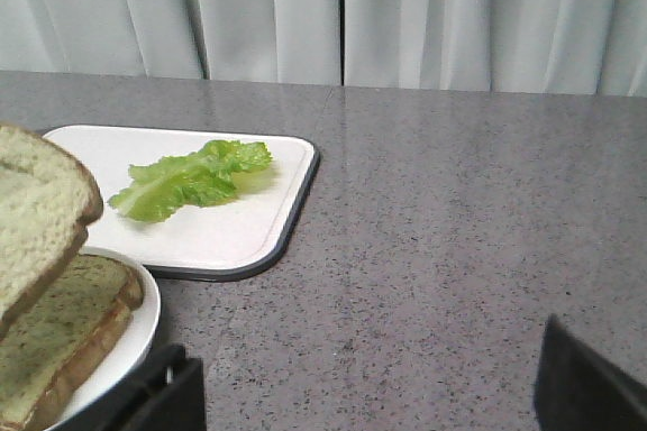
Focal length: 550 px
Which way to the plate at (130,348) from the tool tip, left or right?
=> Left
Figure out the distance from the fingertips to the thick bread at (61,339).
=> Approx. 28.6 centimeters
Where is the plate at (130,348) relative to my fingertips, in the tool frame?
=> 14.4 centimeters left; 12.1 centimeters down; 19.9 centimeters forward
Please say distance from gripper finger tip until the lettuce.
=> Approx. 42.0 centimeters
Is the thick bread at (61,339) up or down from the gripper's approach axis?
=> Down
